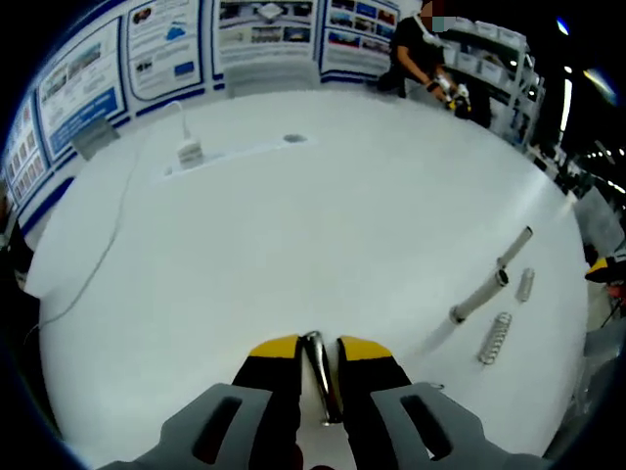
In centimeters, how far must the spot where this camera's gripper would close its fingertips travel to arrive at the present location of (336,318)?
2.3

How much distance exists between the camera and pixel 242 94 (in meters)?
0.667

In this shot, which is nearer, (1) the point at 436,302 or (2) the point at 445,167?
(1) the point at 436,302

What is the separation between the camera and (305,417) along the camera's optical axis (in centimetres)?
8.9

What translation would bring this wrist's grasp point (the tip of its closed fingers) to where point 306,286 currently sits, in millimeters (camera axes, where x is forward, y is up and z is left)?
(35, 24, 11)

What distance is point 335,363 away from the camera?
11.3 centimetres

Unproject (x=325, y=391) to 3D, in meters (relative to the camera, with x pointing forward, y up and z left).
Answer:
(0.097, -0.087, -0.005)

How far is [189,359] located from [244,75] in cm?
92.7

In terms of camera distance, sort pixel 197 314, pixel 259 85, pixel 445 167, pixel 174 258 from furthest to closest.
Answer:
1. pixel 259 85
2. pixel 445 167
3. pixel 174 258
4. pixel 197 314

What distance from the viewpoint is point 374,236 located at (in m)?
0.187

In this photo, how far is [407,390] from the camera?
0.053 meters

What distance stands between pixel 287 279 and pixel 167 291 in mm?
103

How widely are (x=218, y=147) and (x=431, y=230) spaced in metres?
0.343

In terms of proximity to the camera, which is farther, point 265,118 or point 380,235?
point 265,118

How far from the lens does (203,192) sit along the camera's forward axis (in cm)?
22.0

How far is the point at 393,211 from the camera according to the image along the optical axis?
212 millimetres

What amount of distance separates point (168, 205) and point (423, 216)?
0.299 meters

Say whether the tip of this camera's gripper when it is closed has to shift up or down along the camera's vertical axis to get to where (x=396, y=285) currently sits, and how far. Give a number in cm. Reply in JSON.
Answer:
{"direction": "up", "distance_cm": 2.3}

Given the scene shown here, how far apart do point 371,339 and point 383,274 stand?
55 mm

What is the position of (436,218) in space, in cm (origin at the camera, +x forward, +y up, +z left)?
(21.2, 2.4, -13.9)

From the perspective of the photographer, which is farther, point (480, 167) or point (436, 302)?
point (480, 167)

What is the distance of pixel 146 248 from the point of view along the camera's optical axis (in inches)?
6.33

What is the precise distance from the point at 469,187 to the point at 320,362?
0.351m

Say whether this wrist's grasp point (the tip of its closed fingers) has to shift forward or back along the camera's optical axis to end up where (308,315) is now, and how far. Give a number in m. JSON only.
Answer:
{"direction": "forward", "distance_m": 0.020}

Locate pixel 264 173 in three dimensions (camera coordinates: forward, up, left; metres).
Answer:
(0.248, 0.083, 0.065)

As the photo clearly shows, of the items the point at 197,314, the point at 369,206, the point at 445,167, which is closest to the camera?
the point at 197,314

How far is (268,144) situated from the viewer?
12.14 inches
